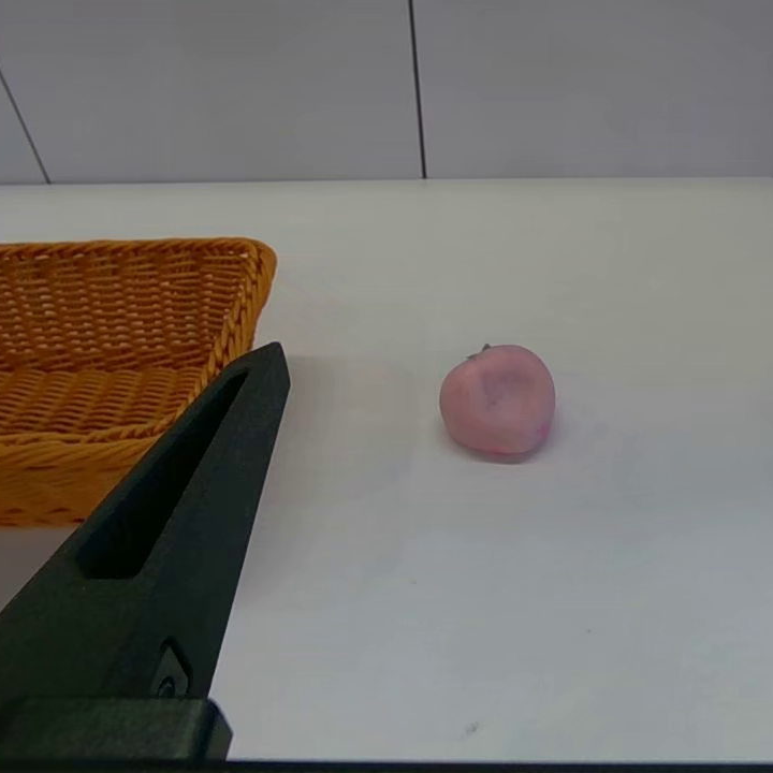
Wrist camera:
**Question:** The peach is where the basket located at (5, 361) has to end up. Which way does it move, left or right?
A) right
B) left
**Answer:** A

**Question:** Based on the photo, is the peach narrow enough to grip with fingers that open to 0.09m?
A) No
B) Yes
**Answer:** B

